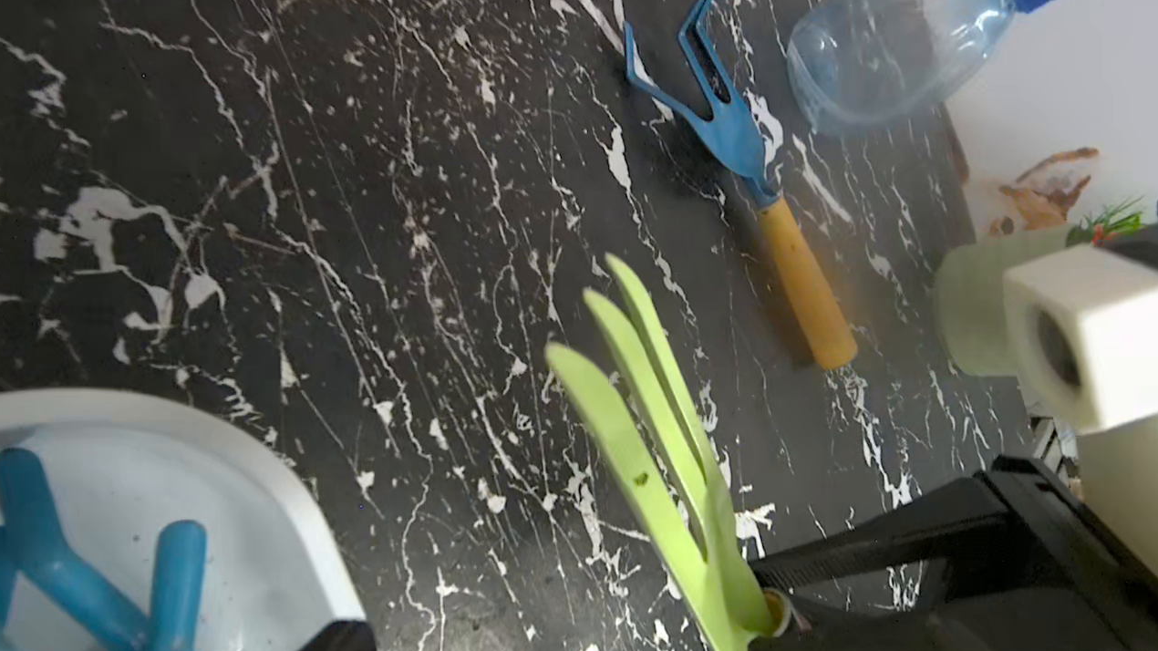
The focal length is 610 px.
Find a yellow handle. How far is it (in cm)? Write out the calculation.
Location: (803, 280)
Endpoints: (771, 204), (841, 364)
Size in pixels = sqrt((841 - 771)^2 + (364 - 204)^2) = 175 px
Real size ≈ 9.5 cm
Depth = focal length * real size / size in pixels = 610 * 9.5 / 175 = 33.1 cm
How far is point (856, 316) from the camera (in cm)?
40.2
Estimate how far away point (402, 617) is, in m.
0.20
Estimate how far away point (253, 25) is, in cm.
19.5
